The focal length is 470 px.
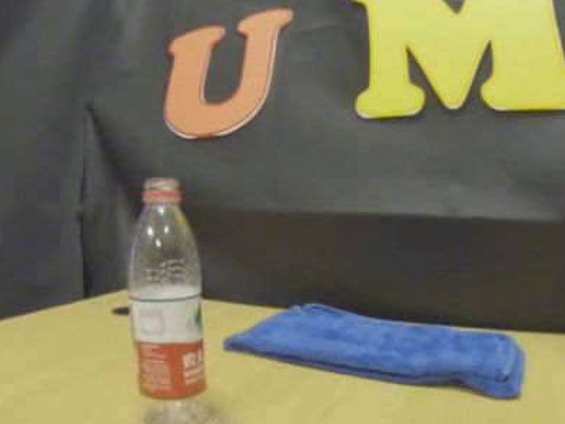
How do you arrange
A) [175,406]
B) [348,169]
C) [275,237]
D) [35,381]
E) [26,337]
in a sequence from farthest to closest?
[275,237], [348,169], [26,337], [35,381], [175,406]

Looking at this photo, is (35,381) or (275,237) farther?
(275,237)

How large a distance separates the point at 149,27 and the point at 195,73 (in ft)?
0.942

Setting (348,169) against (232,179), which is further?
(232,179)

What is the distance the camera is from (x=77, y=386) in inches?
16.67

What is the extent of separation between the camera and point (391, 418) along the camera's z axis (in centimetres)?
35.5

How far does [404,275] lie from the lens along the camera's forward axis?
67.5 centimetres

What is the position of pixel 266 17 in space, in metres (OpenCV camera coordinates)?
(-0.040, -0.465, 0.884)

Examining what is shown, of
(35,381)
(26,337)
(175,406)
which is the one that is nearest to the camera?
(175,406)

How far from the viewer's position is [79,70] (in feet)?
3.734

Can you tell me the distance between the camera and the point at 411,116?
0.688 metres

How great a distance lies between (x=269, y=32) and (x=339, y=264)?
1.801ft

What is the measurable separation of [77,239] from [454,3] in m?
1.049

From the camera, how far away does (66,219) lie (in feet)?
3.612

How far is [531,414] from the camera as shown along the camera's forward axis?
333 millimetres

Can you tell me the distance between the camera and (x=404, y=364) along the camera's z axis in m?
0.453

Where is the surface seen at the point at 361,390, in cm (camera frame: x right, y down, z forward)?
(7.9, 20.4, 42.4)

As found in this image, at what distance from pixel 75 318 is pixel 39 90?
73.1 centimetres

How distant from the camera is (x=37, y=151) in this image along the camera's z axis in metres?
1.058

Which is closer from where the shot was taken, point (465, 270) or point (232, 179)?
point (465, 270)

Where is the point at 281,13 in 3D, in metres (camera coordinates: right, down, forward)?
(-0.010, -0.466, 0.863)

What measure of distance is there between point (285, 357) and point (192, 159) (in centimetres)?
55.7

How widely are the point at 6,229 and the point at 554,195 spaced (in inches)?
45.14
